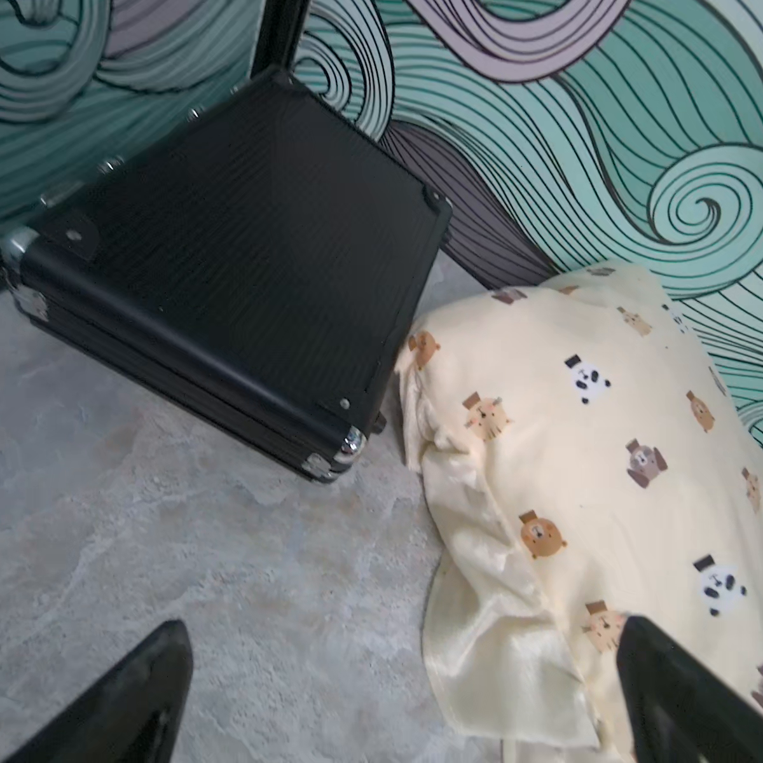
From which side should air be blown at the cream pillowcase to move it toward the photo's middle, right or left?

Right

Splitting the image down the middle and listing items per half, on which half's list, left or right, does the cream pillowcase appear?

Right

